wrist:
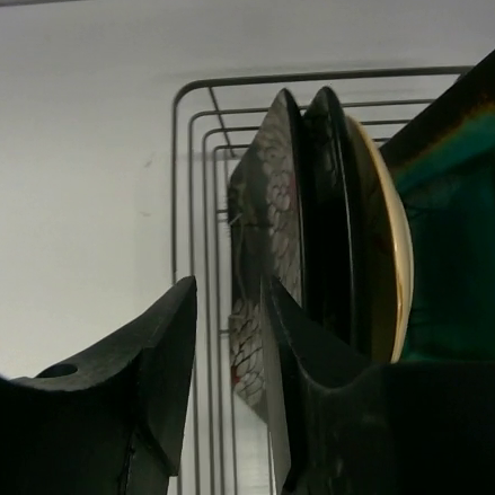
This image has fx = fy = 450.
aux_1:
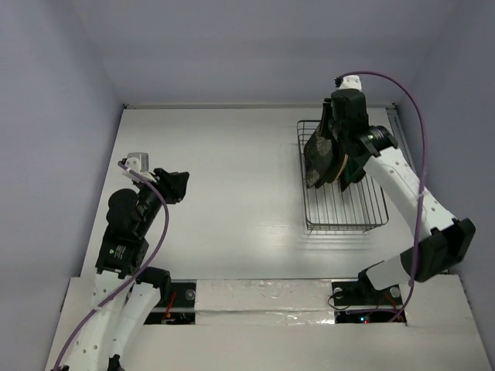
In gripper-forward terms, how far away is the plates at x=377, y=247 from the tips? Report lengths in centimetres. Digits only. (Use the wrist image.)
5.8

